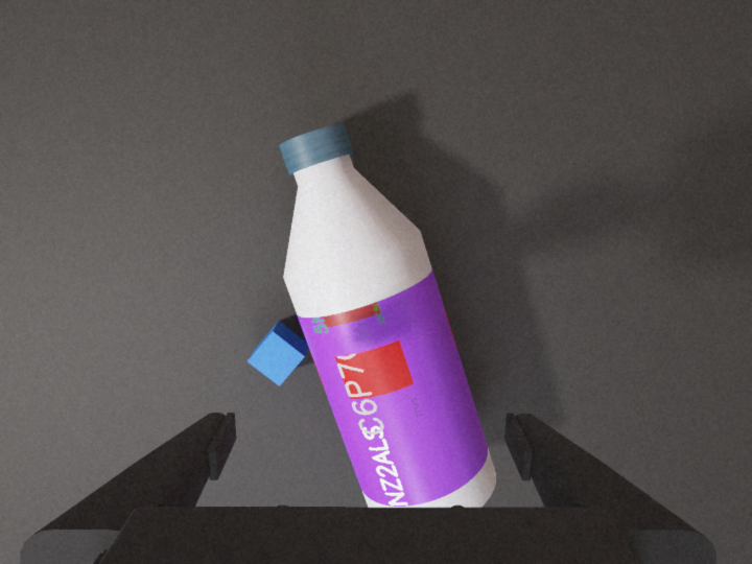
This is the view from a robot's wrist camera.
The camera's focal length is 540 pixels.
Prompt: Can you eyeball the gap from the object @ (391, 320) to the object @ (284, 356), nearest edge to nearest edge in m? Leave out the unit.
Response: 0.01

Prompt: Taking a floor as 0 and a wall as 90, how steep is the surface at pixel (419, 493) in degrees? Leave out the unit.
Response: 6

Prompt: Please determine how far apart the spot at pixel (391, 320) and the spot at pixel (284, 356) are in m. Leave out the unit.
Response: 0.07

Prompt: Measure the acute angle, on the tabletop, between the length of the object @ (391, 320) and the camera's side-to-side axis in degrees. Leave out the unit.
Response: 72

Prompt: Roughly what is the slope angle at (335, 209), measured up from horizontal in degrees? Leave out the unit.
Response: 29

